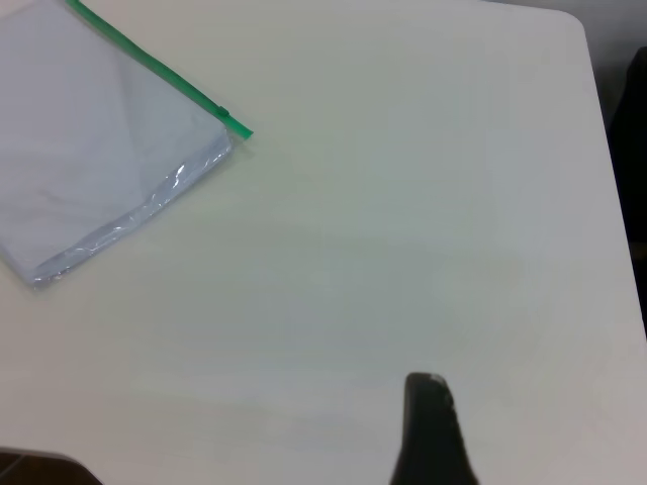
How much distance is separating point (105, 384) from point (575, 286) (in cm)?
38.8

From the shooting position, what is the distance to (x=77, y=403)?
450 mm

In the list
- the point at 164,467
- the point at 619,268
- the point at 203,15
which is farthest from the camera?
the point at 203,15

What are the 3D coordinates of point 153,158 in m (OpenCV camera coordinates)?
(-0.151, -0.082, 0.565)

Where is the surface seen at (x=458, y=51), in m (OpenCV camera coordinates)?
(0.150, -0.211, 0.664)

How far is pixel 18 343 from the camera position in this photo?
47.1cm

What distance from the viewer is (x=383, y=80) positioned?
2.083 feet

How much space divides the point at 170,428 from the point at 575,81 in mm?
529

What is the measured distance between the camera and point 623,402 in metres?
0.48

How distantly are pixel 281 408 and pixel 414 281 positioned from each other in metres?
0.15

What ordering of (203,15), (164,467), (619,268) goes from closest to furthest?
(164,467), (619,268), (203,15)

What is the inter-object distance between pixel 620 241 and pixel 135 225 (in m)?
0.43

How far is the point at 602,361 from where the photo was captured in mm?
493

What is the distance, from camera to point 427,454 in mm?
94

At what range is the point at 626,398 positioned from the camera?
47.8 cm

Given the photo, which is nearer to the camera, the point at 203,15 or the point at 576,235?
the point at 576,235

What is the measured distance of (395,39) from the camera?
0.67m

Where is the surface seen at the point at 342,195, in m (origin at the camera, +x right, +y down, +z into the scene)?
(0.022, -0.048, 0.559)

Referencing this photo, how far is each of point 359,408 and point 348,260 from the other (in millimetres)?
128

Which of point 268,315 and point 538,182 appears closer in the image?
point 268,315

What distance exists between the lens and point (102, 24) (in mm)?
645

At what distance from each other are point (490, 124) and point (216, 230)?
0.29 metres
